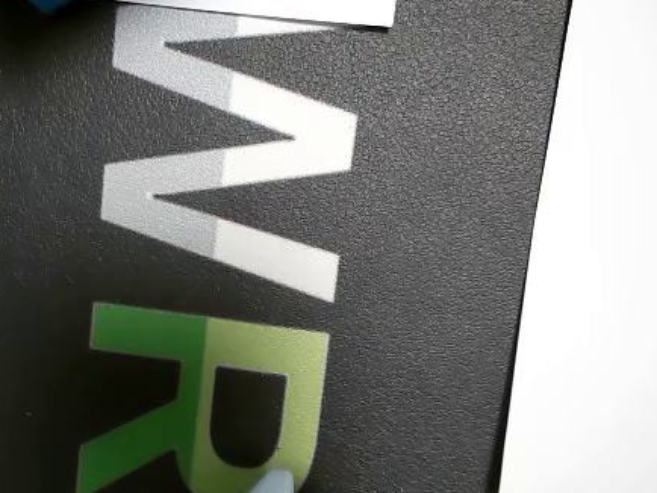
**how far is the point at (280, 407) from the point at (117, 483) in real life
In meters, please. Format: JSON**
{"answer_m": 0.035}

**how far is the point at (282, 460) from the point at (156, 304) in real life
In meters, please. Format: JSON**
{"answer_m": 0.039}

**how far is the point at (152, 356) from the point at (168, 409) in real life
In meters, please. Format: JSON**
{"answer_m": 0.011}

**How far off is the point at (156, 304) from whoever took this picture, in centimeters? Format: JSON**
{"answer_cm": 9.8}

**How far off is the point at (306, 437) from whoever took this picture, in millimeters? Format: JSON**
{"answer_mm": 101}

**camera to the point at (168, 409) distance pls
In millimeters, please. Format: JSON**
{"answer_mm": 99}

